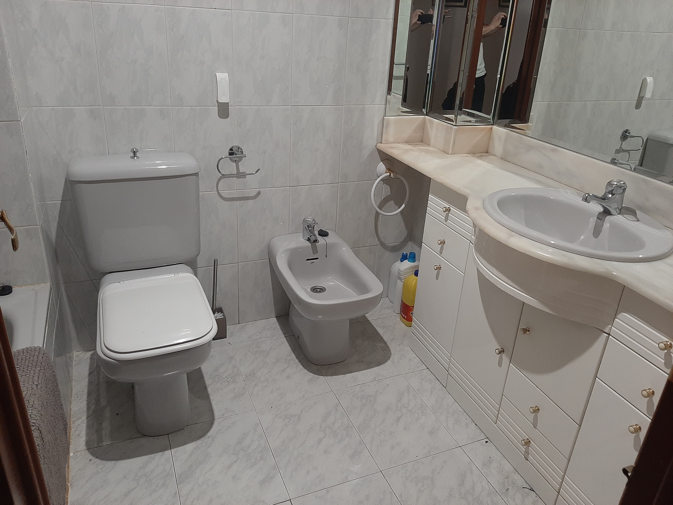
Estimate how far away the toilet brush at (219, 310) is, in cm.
213.3
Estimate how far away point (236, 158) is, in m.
1.94
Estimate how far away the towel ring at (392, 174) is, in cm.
227.8
